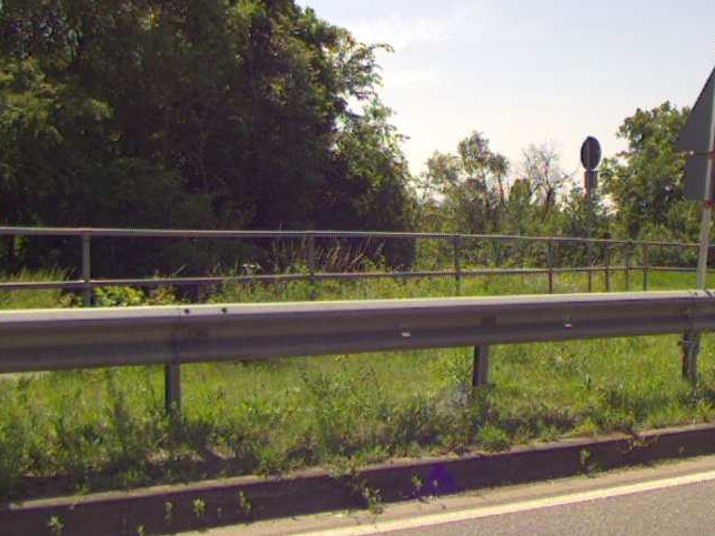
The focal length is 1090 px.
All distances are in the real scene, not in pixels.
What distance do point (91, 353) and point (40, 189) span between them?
52.7 ft

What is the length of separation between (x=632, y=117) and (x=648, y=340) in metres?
57.0

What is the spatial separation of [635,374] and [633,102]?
59867mm

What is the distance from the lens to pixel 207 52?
25.1 metres

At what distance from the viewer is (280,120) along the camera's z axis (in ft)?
94.8

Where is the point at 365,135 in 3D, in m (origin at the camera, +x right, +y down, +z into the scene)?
(0.28, -3.87, 33.15)

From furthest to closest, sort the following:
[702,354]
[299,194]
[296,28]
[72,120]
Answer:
[296,28] > [299,194] > [72,120] > [702,354]

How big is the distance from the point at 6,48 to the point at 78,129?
211 cm

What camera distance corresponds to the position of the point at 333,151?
29.7m

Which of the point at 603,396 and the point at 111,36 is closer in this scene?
the point at 603,396

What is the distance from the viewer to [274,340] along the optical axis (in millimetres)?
6177

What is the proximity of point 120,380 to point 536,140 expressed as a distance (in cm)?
6816

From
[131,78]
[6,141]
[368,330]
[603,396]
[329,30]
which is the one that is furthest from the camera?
[329,30]

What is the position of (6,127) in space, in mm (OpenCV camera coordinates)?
(-5692, -2225, 17937)

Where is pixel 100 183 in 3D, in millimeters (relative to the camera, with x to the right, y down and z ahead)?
(-4794, -1527, 20661)

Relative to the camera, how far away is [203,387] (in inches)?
282

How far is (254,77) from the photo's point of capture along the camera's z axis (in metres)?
26.8

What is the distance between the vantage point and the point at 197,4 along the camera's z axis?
22648 mm

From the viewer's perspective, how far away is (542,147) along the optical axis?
73.6m

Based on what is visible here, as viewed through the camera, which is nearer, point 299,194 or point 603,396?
point 603,396

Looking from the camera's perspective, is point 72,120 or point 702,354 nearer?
point 702,354

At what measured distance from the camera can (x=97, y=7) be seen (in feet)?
70.2

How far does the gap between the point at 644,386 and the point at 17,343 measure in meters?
4.18
